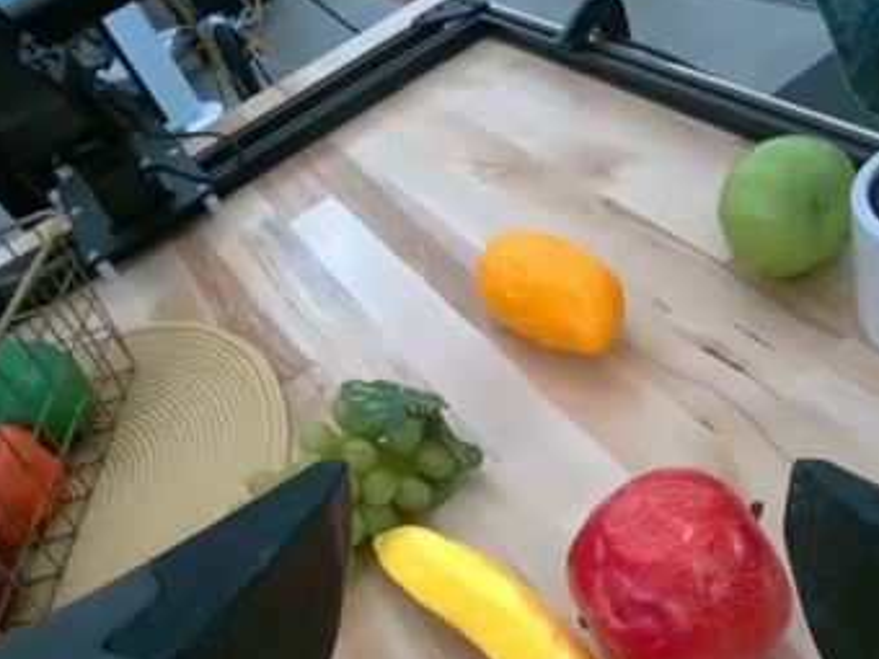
1. For a person standing opposite the camera and facing it, which side of the green apple at (787, 215) is the orange-yellow fruit at (551, 293) on from their point of view, left or right?
Right
2. To swap the red apple at (678, 582) and the yellow banana, which way should someone at the camera slide the yellow banana, right or left?
Right
3. In a frame centered on the red apple at (678, 582) with image x pointing right, is the x coordinate of the yellow banana positive or negative?
Negative
4. Compared with the right side of the image, does the left side show less or more of the green apple at (787, 215)?
Less
5. If you crop this photo from the top edge downward, is the green apple at (787, 215) the last of the two to be cut away, compared with the yellow banana?
No
